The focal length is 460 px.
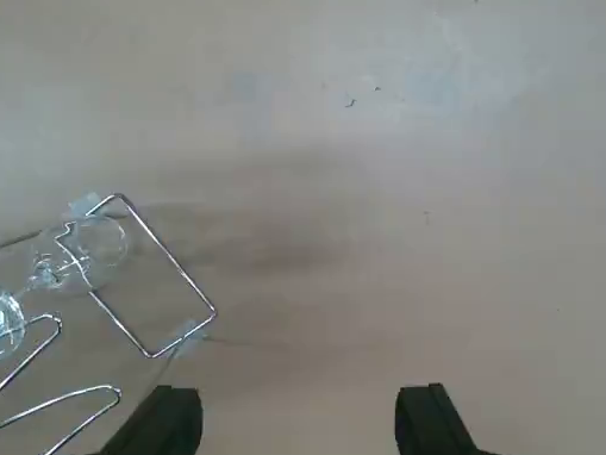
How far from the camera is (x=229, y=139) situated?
55.9cm

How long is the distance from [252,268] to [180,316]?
4.69 inches

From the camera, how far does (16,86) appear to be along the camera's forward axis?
562 millimetres

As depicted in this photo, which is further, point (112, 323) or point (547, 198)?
point (112, 323)

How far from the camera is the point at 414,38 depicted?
521 mm

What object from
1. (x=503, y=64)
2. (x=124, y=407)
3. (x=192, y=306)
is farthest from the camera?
(x=124, y=407)

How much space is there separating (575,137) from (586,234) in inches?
4.80

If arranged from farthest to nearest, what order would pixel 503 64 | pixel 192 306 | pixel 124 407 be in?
1. pixel 124 407
2. pixel 192 306
3. pixel 503 64

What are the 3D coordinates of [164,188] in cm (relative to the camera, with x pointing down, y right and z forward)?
(-4.7, -16.8, 57.7)

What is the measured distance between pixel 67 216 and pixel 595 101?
2.144 ft

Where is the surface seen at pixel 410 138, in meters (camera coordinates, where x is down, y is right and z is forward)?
(-0.105, 0.127, 0.545)

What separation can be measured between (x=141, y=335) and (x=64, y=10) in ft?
1.309

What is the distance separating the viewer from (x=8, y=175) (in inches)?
23.08

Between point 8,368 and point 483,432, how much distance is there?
26.36 inches

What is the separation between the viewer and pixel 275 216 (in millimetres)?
576

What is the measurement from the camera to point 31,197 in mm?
591

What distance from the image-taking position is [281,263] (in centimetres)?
58.9

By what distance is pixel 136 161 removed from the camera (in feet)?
1.877

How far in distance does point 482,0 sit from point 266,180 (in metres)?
0.317

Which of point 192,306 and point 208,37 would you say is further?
point 192,306

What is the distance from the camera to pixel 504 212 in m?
0.556

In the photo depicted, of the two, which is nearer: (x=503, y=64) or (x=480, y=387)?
(x=503, y=64)

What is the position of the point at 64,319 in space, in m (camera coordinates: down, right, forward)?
(0.124, -0.316, 0.626)
